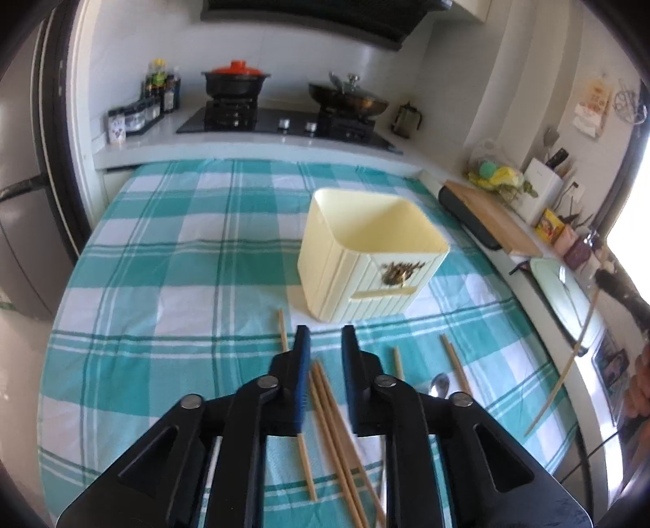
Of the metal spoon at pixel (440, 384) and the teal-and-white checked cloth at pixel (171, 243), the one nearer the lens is the metal spoon.
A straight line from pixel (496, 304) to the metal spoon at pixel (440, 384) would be 27.5 centimeters long.
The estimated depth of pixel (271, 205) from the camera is 47.6 centimeters.
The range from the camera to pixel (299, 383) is 7.7 centimeters.
